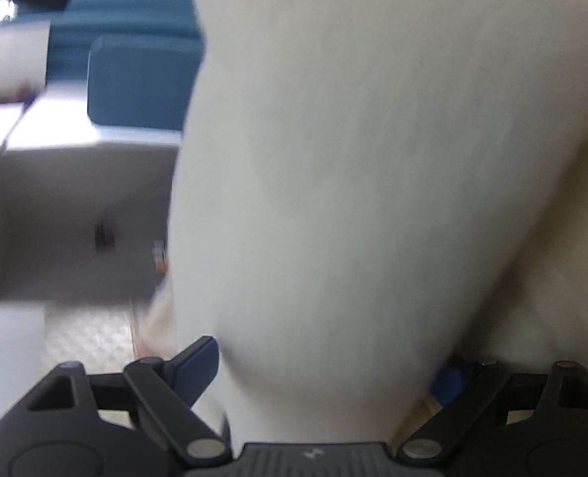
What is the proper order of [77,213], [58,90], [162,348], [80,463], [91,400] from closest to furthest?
[80,463], [91,400], [162,348], [77,213], [58,90]

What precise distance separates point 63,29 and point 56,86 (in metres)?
0.338

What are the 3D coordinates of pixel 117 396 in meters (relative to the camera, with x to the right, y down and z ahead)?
(-0.043, 0.037, 0.076)

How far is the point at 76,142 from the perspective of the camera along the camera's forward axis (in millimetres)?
1229

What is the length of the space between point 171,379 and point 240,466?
0.143 ft

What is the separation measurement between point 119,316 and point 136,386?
1294 mm

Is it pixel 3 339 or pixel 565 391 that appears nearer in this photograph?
pixel 565 391

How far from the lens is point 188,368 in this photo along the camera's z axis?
0.323 ft

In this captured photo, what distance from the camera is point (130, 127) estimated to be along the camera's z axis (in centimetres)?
129.5

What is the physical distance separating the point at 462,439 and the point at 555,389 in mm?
29

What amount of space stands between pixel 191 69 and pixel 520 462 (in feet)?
4.527

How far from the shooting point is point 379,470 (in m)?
0.049

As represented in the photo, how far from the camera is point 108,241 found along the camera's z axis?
1.493m

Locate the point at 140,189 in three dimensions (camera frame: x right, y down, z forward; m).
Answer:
(-0.638, -0.206, 1.437)

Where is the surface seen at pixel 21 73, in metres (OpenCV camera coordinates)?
(-1.544, -0.944, 1.505)

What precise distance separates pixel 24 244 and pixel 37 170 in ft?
1.154

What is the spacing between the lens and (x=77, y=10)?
1.443 m

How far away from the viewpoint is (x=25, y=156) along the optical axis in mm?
1158

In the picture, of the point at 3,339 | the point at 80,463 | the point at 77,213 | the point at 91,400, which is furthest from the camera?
the point at 77,213

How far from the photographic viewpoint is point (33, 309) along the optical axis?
3.873 ft

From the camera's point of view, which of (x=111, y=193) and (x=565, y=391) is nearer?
(x=565, y=391)

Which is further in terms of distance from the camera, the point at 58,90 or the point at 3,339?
the point at 58,90

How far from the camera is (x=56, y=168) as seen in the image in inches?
49.14
